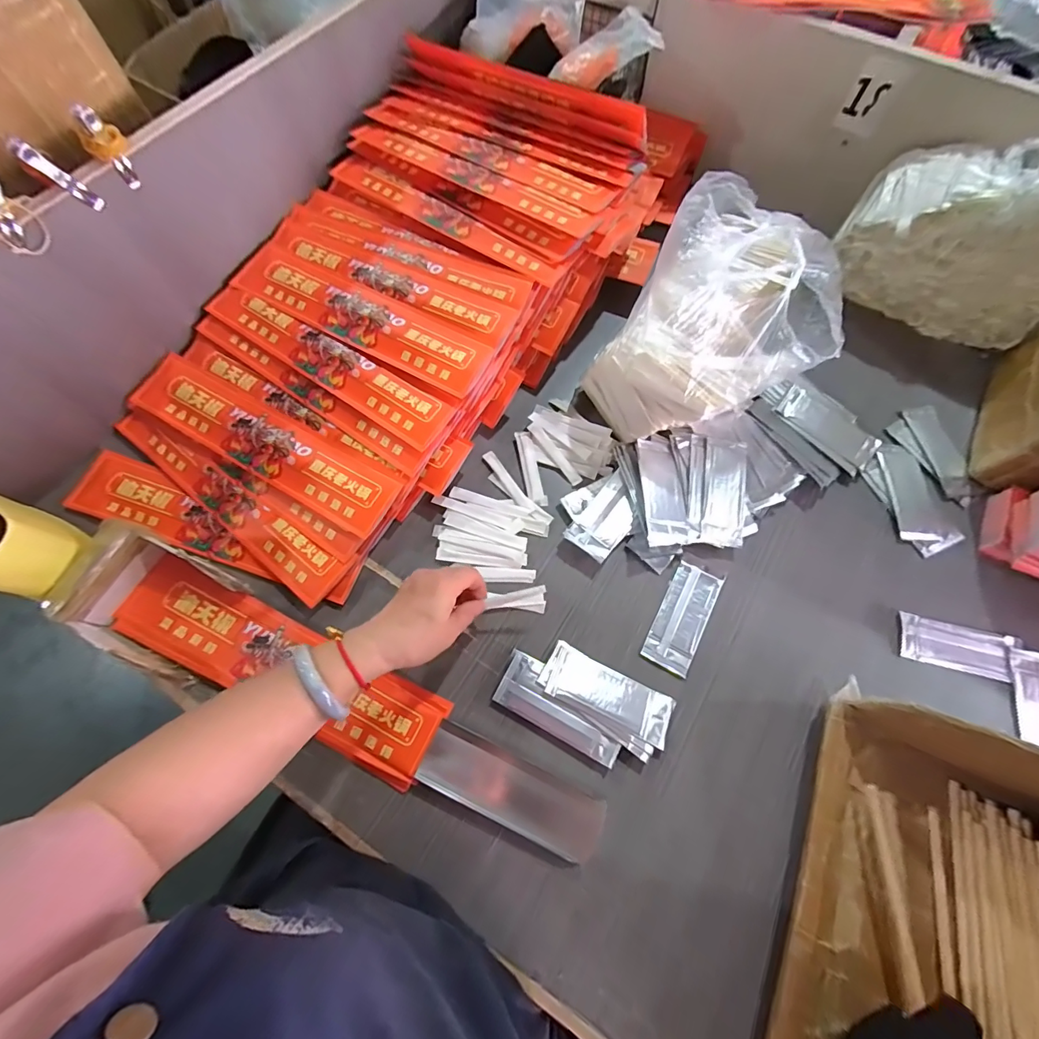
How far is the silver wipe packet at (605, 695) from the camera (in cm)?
43.6
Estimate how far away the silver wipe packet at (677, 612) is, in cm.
46.9
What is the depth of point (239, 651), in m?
0.424
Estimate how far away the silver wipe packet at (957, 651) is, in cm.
45.9
